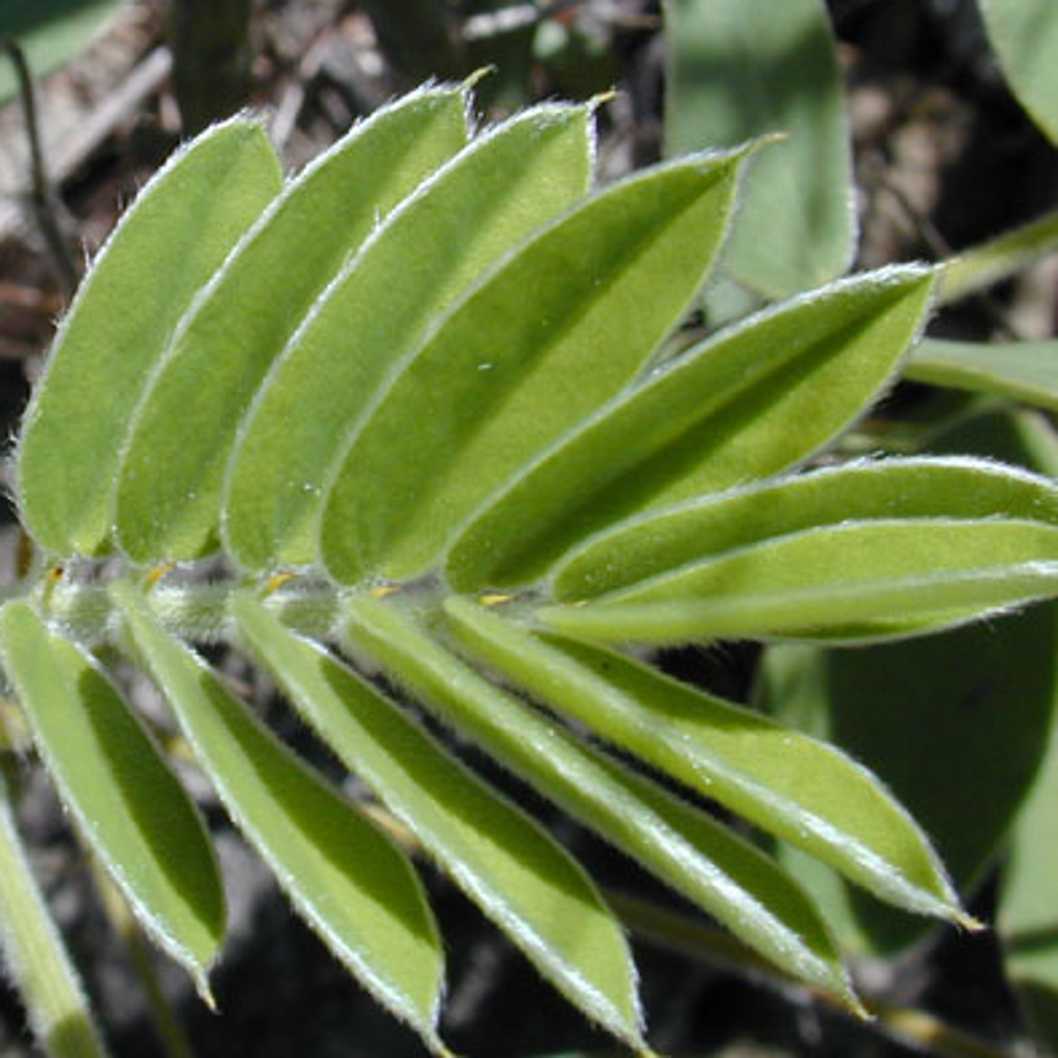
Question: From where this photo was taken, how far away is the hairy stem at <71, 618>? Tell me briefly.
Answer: The estimated depth of the hairy stem at <71, 618> from the camera is 10.6 cm.

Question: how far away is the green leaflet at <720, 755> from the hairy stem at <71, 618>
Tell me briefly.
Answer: distance from the hairy stem at <71, 618> to the green leaflet at <720, 755> is roughly 2.8 cm

